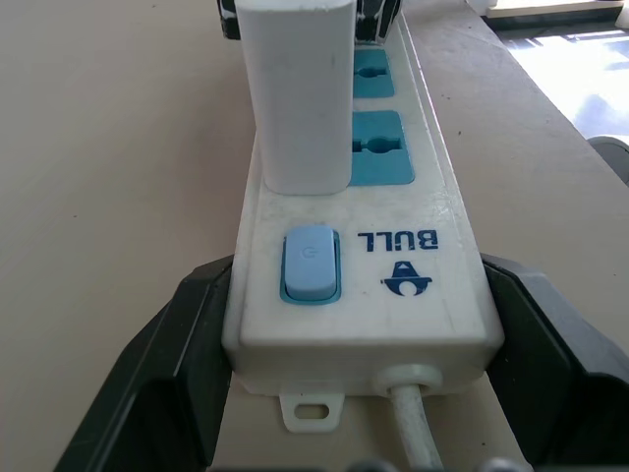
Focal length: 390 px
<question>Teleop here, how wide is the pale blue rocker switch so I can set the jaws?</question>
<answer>1.1 cm</answer>
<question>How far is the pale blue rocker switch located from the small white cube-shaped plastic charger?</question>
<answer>3.6 cm</answer>
